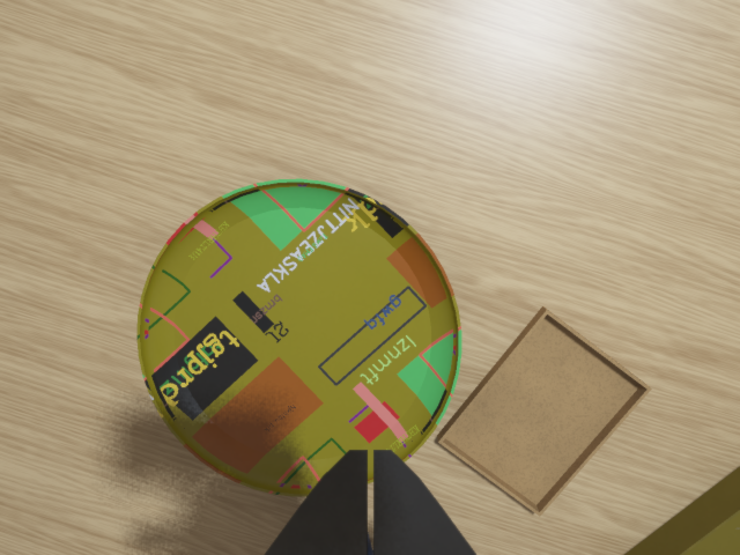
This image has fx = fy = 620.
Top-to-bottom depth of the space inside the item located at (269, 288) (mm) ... 14
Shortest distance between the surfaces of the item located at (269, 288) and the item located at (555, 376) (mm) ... 10
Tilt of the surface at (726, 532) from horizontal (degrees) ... 0
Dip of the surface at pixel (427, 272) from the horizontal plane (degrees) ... 36
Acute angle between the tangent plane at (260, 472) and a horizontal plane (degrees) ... 40
